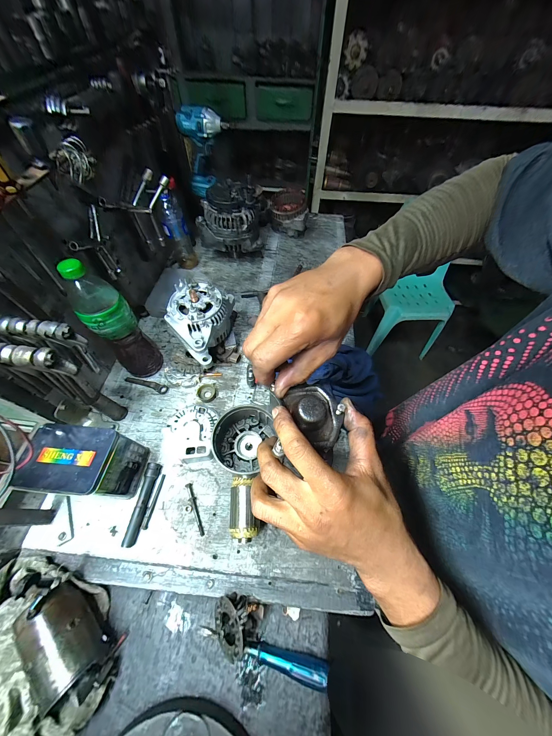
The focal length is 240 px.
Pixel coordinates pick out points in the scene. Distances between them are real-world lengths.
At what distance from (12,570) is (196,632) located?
0.304m

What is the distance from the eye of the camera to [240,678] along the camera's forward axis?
0.351 metres

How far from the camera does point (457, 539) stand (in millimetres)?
245

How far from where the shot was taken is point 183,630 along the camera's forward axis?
378mm

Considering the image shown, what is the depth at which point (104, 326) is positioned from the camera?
1.372ft

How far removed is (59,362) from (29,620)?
1.142ft

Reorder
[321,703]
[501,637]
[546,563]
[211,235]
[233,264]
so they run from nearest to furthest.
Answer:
[546,563] < [501,637] < [321,703] < [211,235] < [233,264]

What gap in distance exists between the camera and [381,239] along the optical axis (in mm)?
237

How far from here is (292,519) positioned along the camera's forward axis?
0.664 ft

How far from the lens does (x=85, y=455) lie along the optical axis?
1.197 feet

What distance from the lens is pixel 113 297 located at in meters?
0.425

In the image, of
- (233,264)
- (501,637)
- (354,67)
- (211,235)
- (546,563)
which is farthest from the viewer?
(354,67)

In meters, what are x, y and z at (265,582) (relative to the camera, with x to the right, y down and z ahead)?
(-0.017, 0.342, 0.390)

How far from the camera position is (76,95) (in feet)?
1.320

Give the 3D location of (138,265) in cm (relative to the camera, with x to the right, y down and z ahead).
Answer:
(-36.6, -27.1, 64.9)

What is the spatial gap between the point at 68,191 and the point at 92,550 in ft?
1.994

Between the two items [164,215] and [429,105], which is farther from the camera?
[429,105]

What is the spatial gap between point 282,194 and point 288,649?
3.723 ft

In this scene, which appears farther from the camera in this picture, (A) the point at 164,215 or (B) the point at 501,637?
(A) the point at 164,215

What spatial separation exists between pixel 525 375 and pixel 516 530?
0.420 ft

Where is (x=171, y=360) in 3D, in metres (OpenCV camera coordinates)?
(-0.234, -0.016, 0.546)

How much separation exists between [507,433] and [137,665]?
575 millimetres

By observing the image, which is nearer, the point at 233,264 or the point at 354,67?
the point at 233,264
